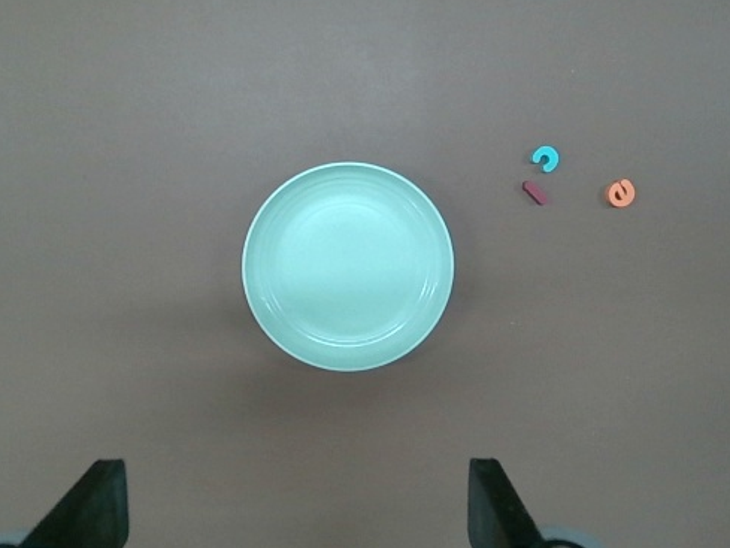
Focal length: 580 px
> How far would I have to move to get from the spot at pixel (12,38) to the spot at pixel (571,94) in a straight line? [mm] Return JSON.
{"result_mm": 523}
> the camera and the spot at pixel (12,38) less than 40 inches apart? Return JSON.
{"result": true}
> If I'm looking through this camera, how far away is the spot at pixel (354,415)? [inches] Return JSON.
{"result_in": 23.3}
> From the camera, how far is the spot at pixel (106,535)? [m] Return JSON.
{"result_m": 0.137}
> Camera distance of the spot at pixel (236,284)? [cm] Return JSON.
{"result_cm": 56.0}
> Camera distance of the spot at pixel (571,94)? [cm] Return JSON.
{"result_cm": 55.1}
